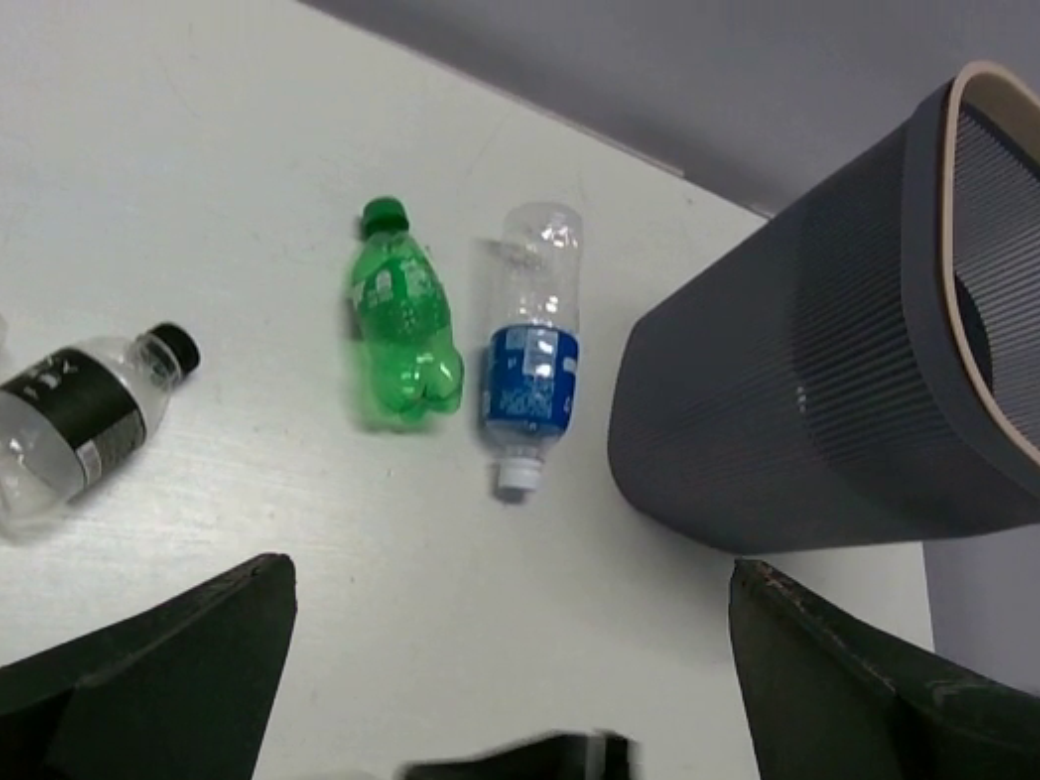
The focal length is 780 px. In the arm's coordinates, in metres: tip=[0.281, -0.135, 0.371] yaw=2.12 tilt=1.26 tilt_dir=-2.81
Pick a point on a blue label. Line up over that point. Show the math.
Blue label: at (532, 378)
Where the gripper would land: (175, 676)
Offset right in the picture ~ 0.191 m
Offset up in the picture ~ 0.207 m
Picture right, in the arm's axes = (cos(yaw), sin(yaw)) = (cos(2.12), sin(2.12)) = (-0.522, 0.853)
Picture up, in the arm's axes = (-sin(yaw), cos(yaw)) = (-0.853, -0.522)
Move = offset right * picture right + offset up * picture up = 0.191 * (-0.522, 0.853) + 0.207 * (-0.853, -0.522) = (-0.276, 0.055) m
Goal = tip + move = (0.281, -0.135) + (-0.276, 0.055) = (0.005, -0.080) m
Distance to move = sqrt((-0.276)**2 + 0.055**2) = 0.281 m
Lined up before moving (within 0.02 m)? 0.281 >= 0.02, so no
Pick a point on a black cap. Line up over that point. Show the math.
Black cap: at (179, 342)
Where the gripper would land: (175, 676)
Offset right in the picture ~ -0.029 m
Offset up in the picture ~ 0.184 m
Picture right, in the arm's axes = (cos(yaw), sin(yaw)) = (cos(2.12), sin(2.12)) = (-0.522, 0.853)
Picture up, in the arm's axes = (-sin(yaw), cos(yaw)) = (-0.853, -0.522)
Move = offset right * picture right + offset up * picture up = -0.029 * (-0.522, 0.853) + 0.184 * (-0.853, -0.522) = (-0.142, -0.121) m
Goal = tip + move = (0.281, -0.135) + (-0.142, -0.121) = (0.139, -0.256) m
Distance to move = sqrt((-0.142)**2 + (-0.121)**2) = 0.187 m
Lined up before moving (within 0.02 m)? 0.187 >= 0.02, so no
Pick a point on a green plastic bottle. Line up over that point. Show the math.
Green plastic bottle: at (395, 286)
Where the gripper would land: (175, 676)
Offset right in the picture ~ 0.087 m
Offset up in the picture ~ 0.244 m
Picture right, in the arm's axes = (cos(yaw), sin(yaw)) = (cos(2.12), sin(2.12)) = (-0.522, 0.853)
Picture up, in the arm's axes = (-sin(yaw), cos(yaw)) = (-0.853, -0.522)
Move = offset right * picture right + offset up * picture up = 0.087 * (-0.522, 0.853) + 0.244 * (-0.853, -0.522) = (-0.254, -0.053) m
Goal = tip + move = (0.281, -0.135) + (-0.254, -0.053) = (0.027, -0.188) m
Distance to move = sqrt((-0.254)**2 + (-0.053)**2) = 0.259 m
Lined up before moving (within 0.02 m)? 0.259 >= 0.02, so no
